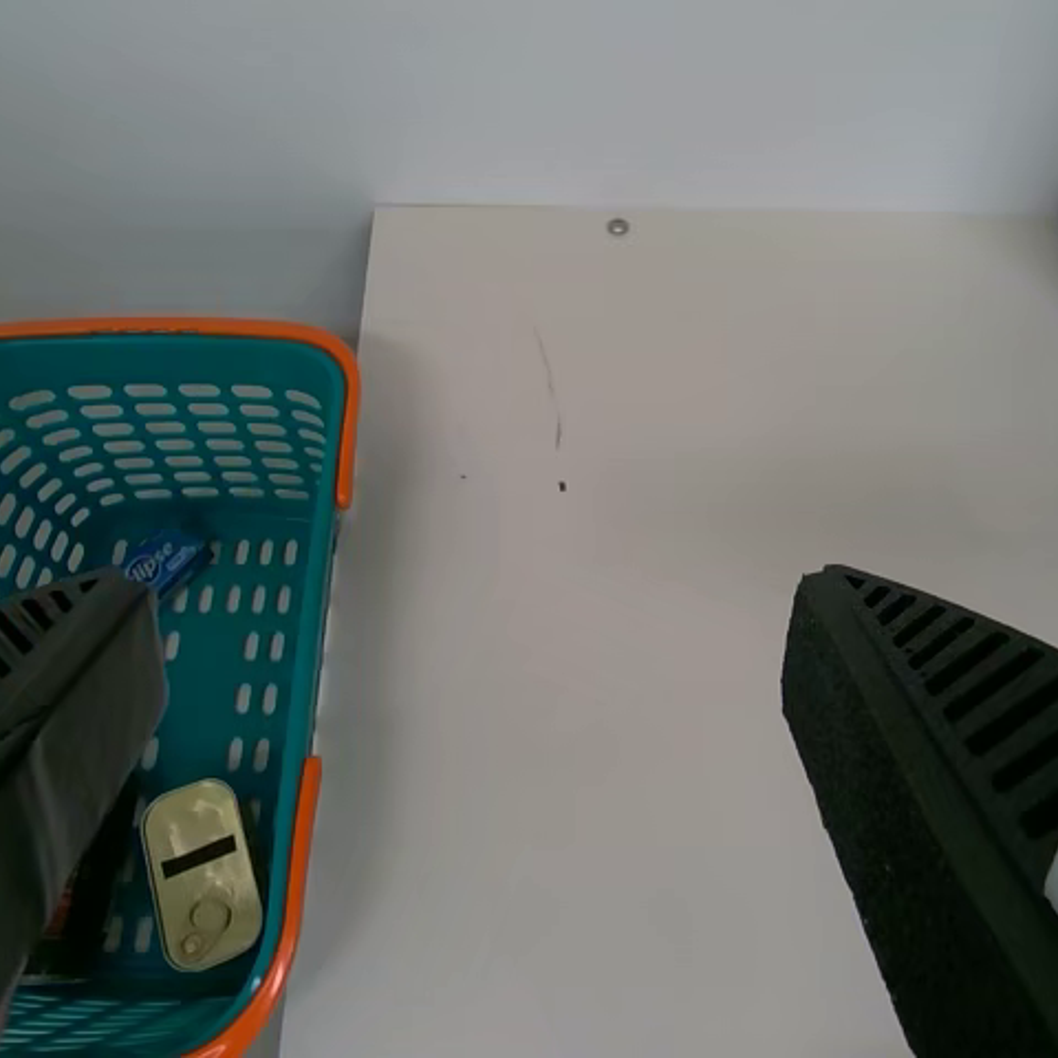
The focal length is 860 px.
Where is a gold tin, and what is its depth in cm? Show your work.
Location: (206, 876)
Edges: (179, 787), (220, 965)
Apparent size = sqrt((220 - 179)^2 + (965 - 787)^2) = 183 px
Physical size: about 10.1 cm
Distance from the camera = focal length * physical size / apparent size = 860 * 10.1 / 183 = 47.5 cm
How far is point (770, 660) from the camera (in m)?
0.453
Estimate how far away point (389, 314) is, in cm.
55.3
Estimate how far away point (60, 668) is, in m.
0.091
